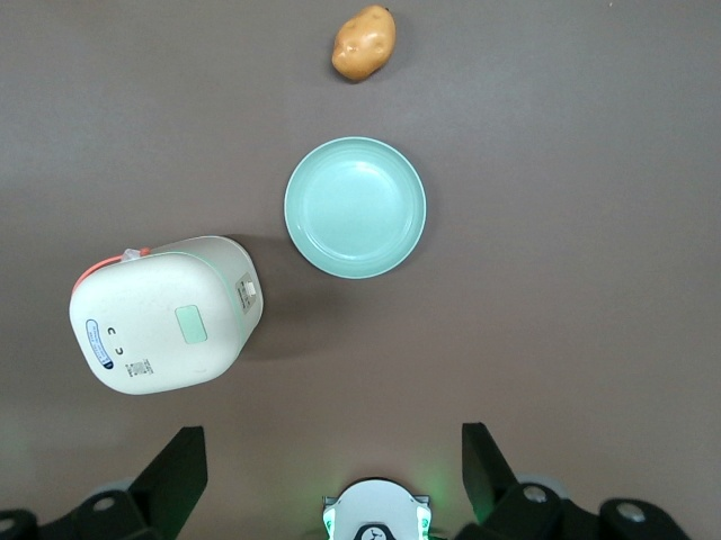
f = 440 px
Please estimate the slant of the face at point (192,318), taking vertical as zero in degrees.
83°
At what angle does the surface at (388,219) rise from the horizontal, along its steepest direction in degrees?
4°
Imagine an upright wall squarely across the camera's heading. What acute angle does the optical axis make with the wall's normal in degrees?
75°
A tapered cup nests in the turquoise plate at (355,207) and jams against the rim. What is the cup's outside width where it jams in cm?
18.4 cm
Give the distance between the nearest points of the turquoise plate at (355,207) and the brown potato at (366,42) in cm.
7.0 cm
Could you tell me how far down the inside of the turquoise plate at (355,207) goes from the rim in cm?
1.5 cm
